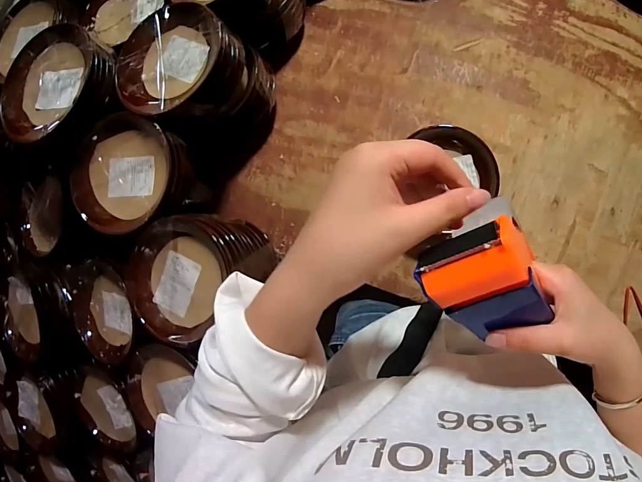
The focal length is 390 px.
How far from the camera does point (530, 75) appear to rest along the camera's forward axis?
0.520m

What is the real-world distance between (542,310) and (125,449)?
23.08 inches

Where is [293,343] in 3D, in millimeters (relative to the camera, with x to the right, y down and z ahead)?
(-20, 67, 248)

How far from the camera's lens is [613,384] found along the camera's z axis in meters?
0.222

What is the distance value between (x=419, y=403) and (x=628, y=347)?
0.556 feet

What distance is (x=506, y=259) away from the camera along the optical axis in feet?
0.615

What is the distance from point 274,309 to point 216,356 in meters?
0.060

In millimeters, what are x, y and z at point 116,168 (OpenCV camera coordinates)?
(-270, -100, 445)

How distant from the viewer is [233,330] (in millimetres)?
233

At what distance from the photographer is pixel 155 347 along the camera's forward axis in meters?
0.436

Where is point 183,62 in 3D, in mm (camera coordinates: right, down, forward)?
(-182, -225, 428)

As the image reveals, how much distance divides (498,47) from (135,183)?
1.891ft

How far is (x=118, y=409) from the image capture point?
19.64 inches

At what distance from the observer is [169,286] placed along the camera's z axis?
45.7cm

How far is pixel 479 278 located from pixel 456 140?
32.5 cm

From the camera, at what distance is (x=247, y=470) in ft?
0.722

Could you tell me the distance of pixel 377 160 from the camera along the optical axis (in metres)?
0.199

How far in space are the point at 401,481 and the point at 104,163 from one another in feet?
1.586
